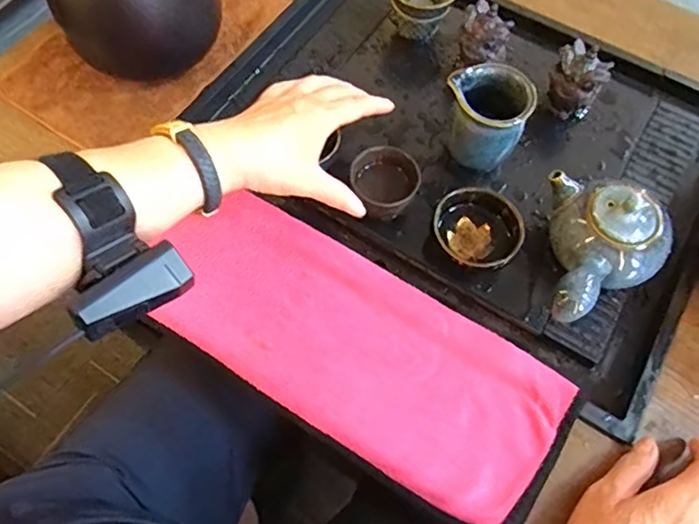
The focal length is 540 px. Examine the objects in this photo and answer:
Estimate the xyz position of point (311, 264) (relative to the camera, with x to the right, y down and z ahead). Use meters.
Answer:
(-0.032, 0.002, 0.463)

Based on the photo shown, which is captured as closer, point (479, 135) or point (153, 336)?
point (479, 135)

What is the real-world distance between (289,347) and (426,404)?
114 mm

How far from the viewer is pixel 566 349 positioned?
46.2 centimetres

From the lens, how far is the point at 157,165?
0.348 m

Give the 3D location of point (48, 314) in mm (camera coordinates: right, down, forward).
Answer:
(-542, 95, 979)

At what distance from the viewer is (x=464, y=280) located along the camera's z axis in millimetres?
505

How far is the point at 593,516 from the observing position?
0.364 m

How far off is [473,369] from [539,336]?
8.3cm

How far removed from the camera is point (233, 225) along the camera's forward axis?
0.469m

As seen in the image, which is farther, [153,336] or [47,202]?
[153,336]

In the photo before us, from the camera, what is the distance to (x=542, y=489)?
1.301 feet

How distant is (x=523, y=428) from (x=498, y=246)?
149 mm

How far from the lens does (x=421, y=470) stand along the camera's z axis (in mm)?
400

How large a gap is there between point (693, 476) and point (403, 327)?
8.63 inches

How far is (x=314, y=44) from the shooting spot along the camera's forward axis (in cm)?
59.1

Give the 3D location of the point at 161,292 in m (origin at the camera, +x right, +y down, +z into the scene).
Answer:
(-0.114, 0.019, 0.331)

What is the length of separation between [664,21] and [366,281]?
1.554 ft

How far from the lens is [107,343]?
3.165 ft

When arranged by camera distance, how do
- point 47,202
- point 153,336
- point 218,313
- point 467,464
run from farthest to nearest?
point 153,336 → point 218,313 → point 467,464 → point 47,202

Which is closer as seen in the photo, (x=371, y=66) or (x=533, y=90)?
(x=533, y=90)

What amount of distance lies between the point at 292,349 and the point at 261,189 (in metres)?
0.127

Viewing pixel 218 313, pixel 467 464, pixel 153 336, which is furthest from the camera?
pixel 153 336
